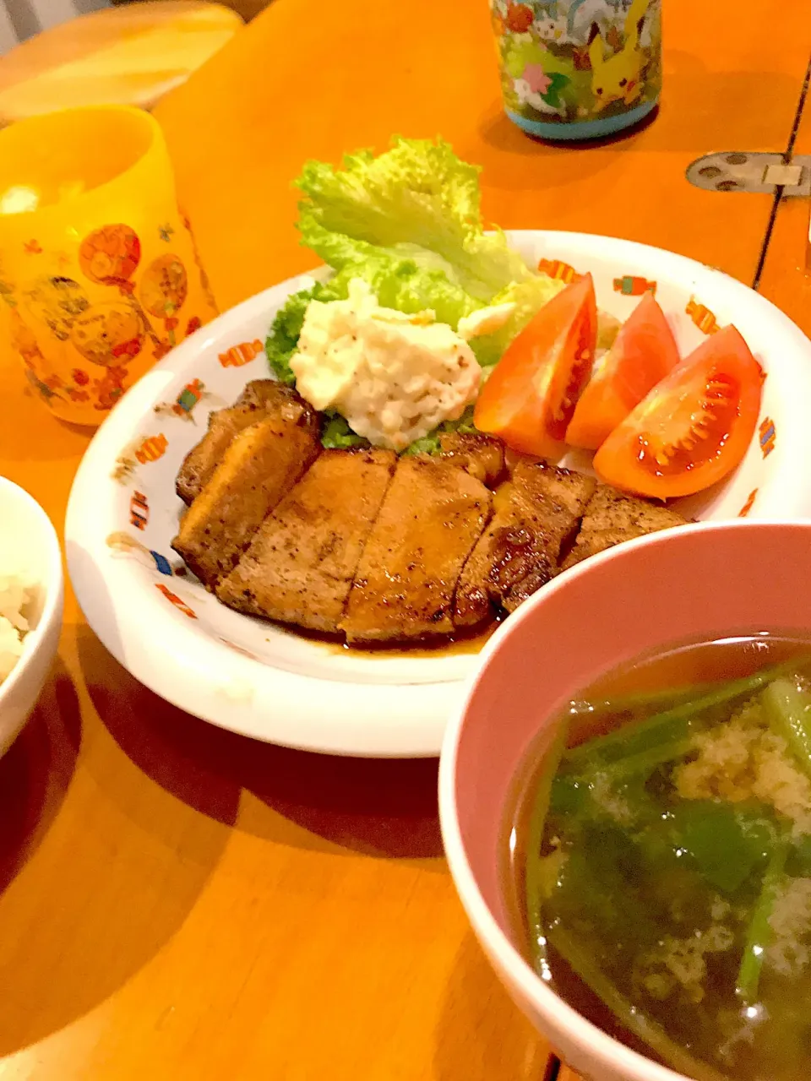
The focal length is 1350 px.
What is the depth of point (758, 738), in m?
0.27
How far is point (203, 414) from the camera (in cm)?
43.9
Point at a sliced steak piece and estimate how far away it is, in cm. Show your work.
Pixel: (312, 543)
Edges: (262, 614), (378, 450)
Apparent span = √((378 − 262)² + (614 − 450)²) = 201 px
Real span ≈ 6.0 cm
Depth = focal length × real span / apparent span = 1350 × 6.0 / 201 = 40.3 cm
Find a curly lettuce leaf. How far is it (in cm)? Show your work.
Pixel: (406, 214)
Edges: (298, 177), (530, 270)
Apparent span = √((530 − 298)² + (270 − 177)²) = 250 px
Real span ≈ 8.7 cm
Depth = focal length × real span / apparent span = 1350 × 8.7 / 250 = 47.0 cm
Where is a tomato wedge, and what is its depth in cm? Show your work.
Pixel: (543, 374)
Edges: (508, 446), (588, 274)
Apparent span = √((588 − 508)² + (446 − 274)²) = 190 px
Real span ≈ 6.0 cm
Depth = focal length × real span / apparent span = 1350 × 6.0 / 190 = 42.6 cm
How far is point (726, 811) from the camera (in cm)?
25.9
